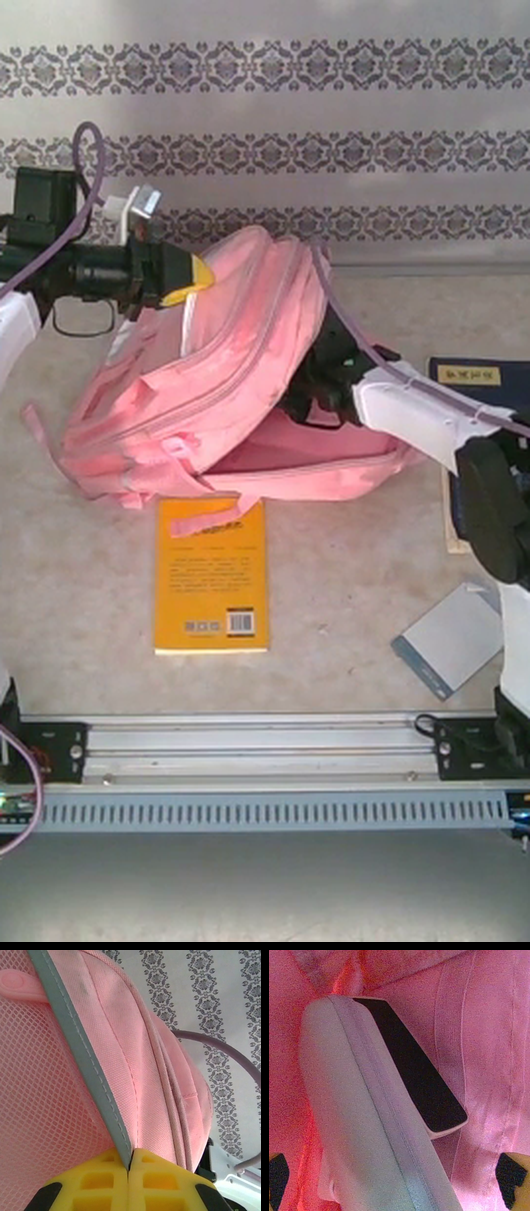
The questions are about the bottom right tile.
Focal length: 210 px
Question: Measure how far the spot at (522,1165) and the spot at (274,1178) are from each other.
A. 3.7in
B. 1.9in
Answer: A

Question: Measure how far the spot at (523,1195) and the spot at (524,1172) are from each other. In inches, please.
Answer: 0.3in.

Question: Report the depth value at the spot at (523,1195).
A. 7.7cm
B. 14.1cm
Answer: A

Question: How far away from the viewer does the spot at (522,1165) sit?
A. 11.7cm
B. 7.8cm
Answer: B

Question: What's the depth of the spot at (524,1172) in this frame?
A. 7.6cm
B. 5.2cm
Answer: A

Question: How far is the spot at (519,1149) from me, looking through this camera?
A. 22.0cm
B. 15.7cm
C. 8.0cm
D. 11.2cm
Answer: B

